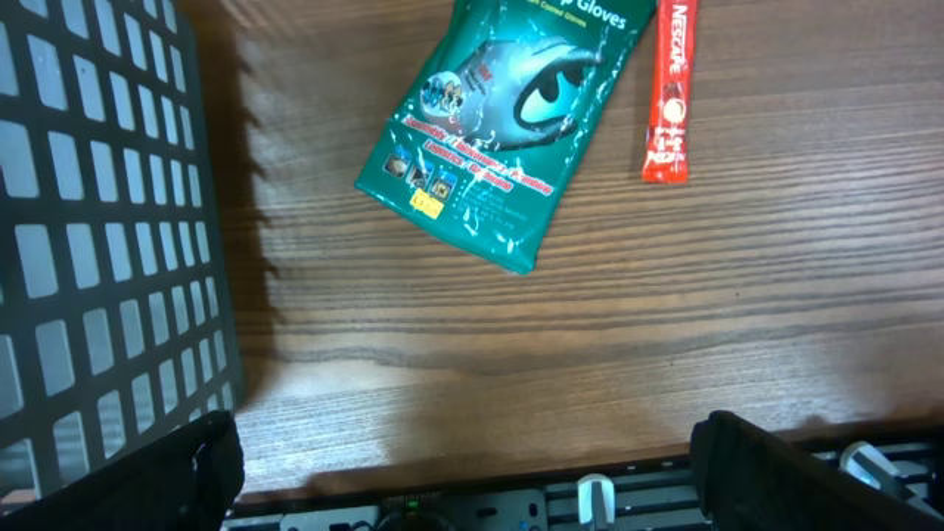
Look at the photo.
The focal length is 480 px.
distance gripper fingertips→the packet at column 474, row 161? 26.3cm
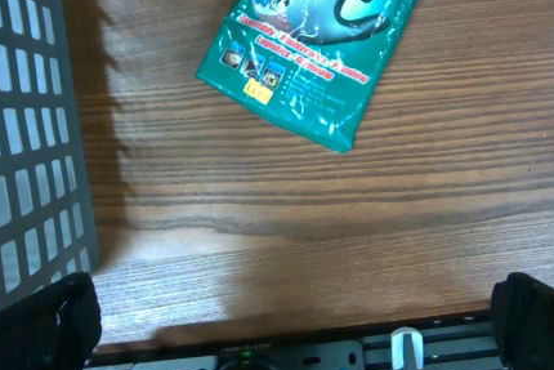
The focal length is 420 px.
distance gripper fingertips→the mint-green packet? 26.4cm
